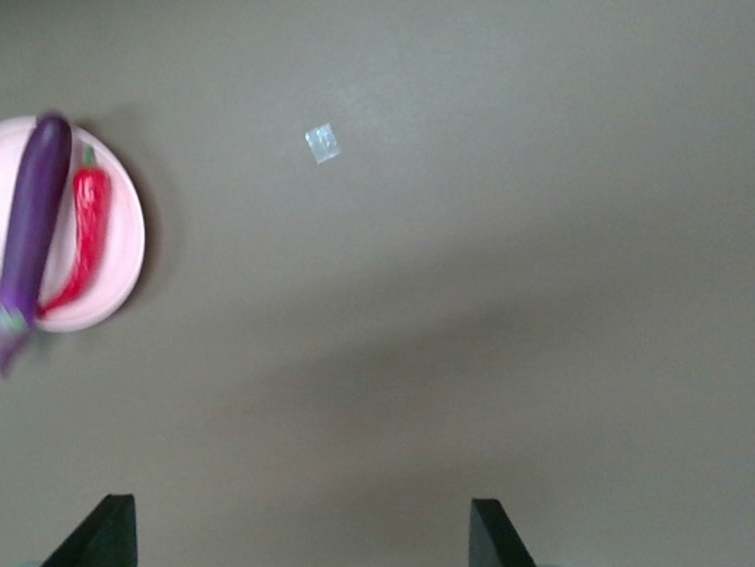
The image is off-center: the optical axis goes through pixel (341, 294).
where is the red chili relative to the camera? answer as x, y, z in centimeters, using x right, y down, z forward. (-23.2, -10.4, 52.4)
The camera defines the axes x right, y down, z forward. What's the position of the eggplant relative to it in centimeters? (-26.1, -11.3, 49.1)
